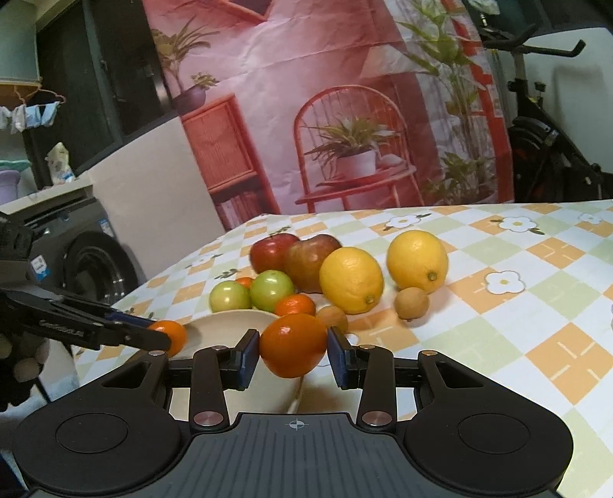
Question: Ranking pixel <468, 303> and the washing machine near <87, 260> by distance from the camera, which comes out farther?
Answer: The washing machine near <87, 260>.

Question: Ranking pixel <343, 443> and pixel <169, 277> by distance from the camera, which comes out farther?
Answer: Pixel <169, 277>.

Question: Ranking pixel <271, 139> and pixel <80, 277> by distance from the camera, which comes out farther?
Answer: Pixel <80, 277>.

